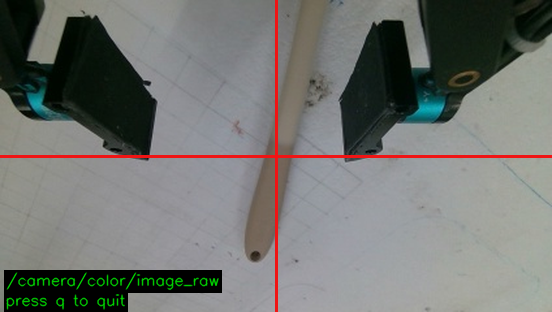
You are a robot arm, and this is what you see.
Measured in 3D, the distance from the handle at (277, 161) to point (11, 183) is 8.3 inches.
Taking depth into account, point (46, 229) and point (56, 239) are 0.5 inches apart.
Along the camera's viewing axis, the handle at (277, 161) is 7.6 inches out.
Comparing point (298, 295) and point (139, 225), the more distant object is point (298, 295).
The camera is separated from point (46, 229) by 9.6 inches.
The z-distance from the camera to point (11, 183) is 8.6 inches.
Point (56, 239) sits 9.9 inches from the camera.
